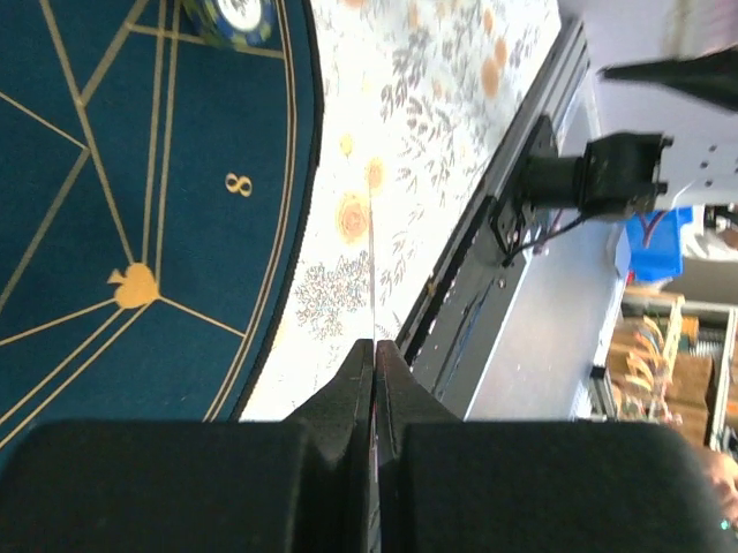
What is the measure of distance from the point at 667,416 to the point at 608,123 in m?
3.209

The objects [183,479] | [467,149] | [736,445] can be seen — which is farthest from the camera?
[736,445]

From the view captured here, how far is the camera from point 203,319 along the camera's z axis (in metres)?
0.271

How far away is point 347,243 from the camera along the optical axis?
36.3 centimetres

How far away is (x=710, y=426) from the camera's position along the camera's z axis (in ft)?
10.830

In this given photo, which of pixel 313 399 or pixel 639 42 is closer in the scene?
pixel 313 399

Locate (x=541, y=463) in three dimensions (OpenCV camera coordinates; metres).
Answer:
(0.011, 0.012, 0.032)

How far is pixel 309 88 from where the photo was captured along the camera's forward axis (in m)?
0.318

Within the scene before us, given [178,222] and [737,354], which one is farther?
[737,354]

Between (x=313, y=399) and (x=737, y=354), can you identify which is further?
(x=737, y=354)

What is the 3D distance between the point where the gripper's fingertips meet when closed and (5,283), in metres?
0.159

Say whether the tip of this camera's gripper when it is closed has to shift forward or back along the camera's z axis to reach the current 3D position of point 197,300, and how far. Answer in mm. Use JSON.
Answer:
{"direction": "forward", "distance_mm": 118}

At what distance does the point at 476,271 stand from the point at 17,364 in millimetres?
407

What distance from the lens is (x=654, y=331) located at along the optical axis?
3.616m

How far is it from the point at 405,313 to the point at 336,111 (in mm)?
177

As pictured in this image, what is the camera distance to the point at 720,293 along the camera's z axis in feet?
12.829

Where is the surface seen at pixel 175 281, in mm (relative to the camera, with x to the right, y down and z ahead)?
(-99, 3, 257)

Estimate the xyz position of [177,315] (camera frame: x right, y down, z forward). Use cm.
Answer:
(-9.9, 2.0, 25.9)

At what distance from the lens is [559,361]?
0.746 m

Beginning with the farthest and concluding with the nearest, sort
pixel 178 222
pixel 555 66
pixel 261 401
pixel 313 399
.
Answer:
1. pixel 555 66
2. pixel 261 401
3. pixel 178 222
4. pixel 313 399

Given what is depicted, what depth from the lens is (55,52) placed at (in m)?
0.209

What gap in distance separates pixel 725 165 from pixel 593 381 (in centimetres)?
54.2

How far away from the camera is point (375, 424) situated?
0.285 ft

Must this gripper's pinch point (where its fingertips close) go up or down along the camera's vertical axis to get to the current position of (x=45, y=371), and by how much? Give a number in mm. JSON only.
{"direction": "down", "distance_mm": 20}

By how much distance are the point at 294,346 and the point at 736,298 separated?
15.199ft

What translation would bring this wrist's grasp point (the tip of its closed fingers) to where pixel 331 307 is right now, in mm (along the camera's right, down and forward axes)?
(-29, 2, 206)

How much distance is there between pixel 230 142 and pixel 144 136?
0.157 feet
